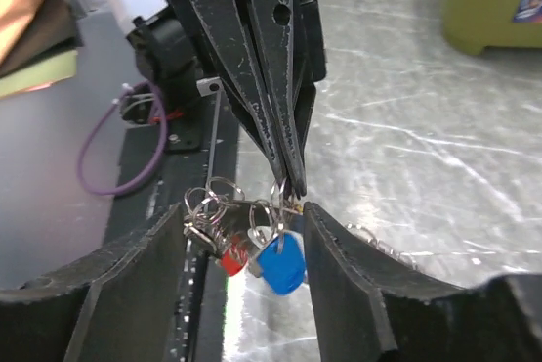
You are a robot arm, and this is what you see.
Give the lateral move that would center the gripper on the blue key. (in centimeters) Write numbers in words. two centimetres to the right
